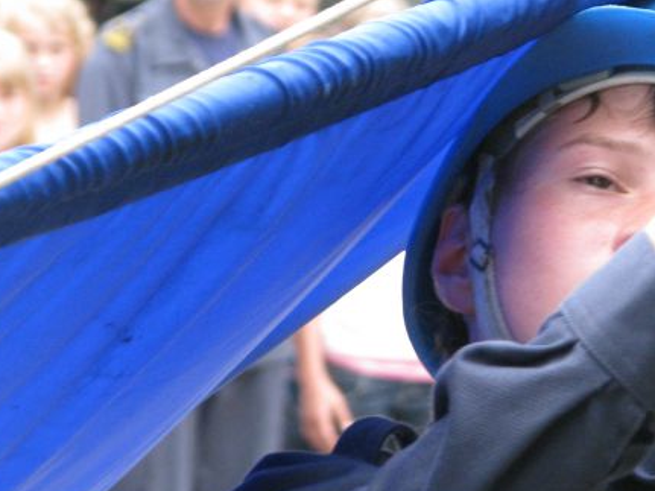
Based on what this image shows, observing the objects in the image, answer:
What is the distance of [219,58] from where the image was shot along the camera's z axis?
10.7 meters

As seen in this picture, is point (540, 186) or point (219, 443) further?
point (219, 443)

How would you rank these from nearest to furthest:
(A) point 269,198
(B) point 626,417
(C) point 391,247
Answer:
(B) point 626,417
(A) point 269,198
(C) point 391,247

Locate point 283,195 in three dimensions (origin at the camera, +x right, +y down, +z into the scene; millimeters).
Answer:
(-35, -39, 3551)

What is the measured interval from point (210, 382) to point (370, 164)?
37 centimetres

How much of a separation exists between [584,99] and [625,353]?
745 millimetres

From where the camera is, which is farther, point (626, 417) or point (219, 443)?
point (219, 443)

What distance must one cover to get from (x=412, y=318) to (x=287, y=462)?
0.91 ft

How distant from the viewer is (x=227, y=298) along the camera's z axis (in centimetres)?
370

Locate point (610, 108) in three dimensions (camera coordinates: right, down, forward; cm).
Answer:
(23, -11, 363)

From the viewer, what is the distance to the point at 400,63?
10.7ft

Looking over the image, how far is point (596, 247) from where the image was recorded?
3.53 metres

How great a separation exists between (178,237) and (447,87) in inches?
12.9

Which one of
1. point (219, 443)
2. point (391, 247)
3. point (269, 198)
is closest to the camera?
point (269, 198)

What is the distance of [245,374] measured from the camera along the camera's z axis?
9959 mm

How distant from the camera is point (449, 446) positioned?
9.89 feet

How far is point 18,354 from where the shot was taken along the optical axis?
336cm

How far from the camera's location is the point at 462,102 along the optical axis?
3.76m

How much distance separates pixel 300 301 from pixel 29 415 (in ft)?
2.24

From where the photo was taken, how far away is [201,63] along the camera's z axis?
35.6 feet

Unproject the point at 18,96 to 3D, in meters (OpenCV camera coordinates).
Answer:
(-0.67, -0.32, 9.77)

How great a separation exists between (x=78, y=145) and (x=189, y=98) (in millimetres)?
135
